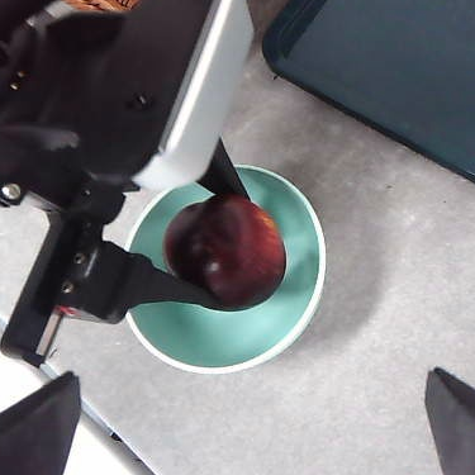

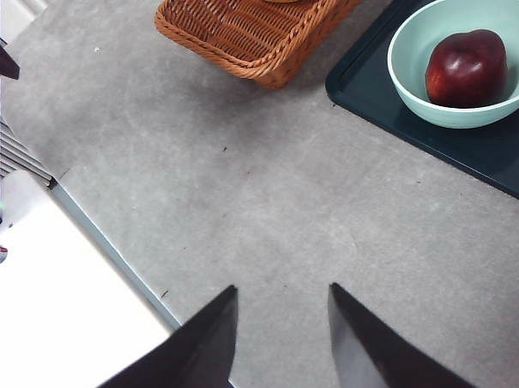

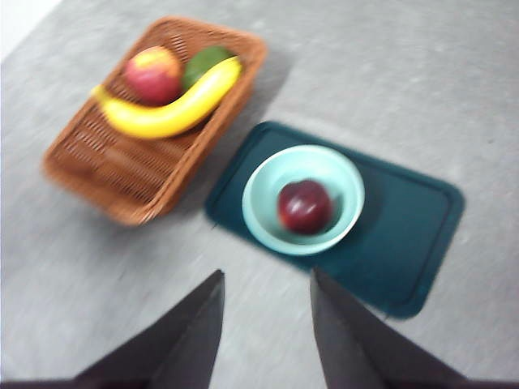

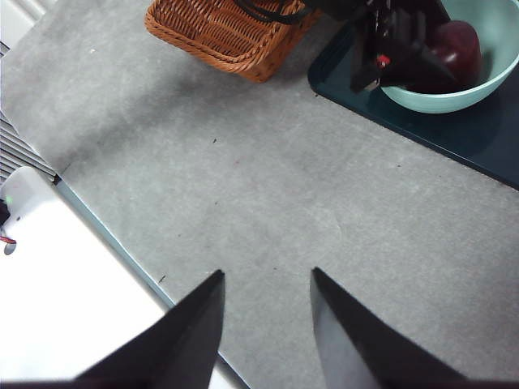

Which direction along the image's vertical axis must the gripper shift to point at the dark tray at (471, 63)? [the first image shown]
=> It's up.
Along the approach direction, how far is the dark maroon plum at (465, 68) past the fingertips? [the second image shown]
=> I'd say 20.8 cm.
